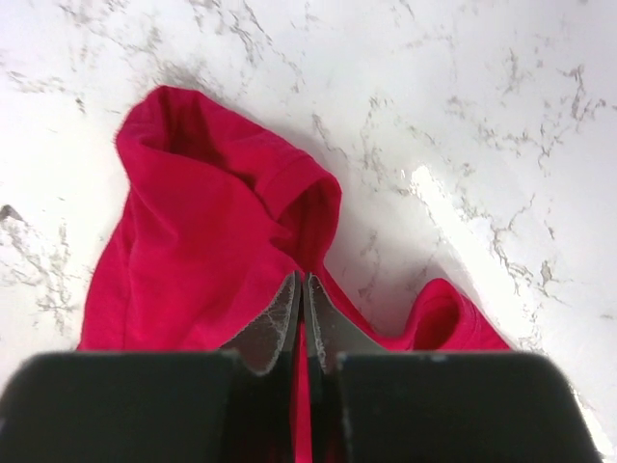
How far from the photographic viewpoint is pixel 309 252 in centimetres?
20.2

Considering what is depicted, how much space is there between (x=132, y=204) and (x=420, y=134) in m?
0.154

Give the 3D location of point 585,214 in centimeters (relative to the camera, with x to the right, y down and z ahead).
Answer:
(14.0, -0.9, 18.7)

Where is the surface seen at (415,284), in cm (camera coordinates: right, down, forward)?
(6.1, 2.9, 21.2)

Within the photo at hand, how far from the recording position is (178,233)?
0.642ft

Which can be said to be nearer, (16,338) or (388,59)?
(388,59)

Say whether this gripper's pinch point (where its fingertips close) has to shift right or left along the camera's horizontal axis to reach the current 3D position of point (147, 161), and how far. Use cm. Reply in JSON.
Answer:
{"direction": "left", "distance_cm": 7.3}

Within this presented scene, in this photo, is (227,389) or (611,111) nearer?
(227,389)

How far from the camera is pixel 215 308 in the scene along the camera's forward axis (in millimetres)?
216

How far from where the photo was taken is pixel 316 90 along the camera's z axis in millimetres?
199

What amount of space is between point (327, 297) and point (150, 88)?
0.172m

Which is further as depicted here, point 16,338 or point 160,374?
point 16,338

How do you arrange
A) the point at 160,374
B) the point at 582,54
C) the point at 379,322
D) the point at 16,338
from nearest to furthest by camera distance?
the point at 160,374, the point at 582,54, the point at 379,322, the point at 16,338

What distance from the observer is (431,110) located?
190 millimetres

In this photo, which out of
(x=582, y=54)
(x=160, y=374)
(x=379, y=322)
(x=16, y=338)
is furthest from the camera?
(x=16, y=338)

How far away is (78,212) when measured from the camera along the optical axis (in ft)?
0.798

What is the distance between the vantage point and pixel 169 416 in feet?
0.100

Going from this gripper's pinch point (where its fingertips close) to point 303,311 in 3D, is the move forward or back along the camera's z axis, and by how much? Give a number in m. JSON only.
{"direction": "back", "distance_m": 0.040}

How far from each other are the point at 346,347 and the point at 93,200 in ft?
0.722

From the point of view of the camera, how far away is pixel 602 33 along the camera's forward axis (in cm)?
17.0

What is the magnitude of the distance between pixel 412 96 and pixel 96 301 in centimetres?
22.0

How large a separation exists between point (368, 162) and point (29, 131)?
0.214 metres

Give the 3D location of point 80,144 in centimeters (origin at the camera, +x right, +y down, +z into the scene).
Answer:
(-14.1, -5.5, 23.2)

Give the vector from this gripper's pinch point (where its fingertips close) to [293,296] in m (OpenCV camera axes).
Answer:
(-0.002, -0.001, -0.032)

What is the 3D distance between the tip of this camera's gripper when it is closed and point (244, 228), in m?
0.064

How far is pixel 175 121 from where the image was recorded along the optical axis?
197 mm

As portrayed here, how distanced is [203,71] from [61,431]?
21.0 cm
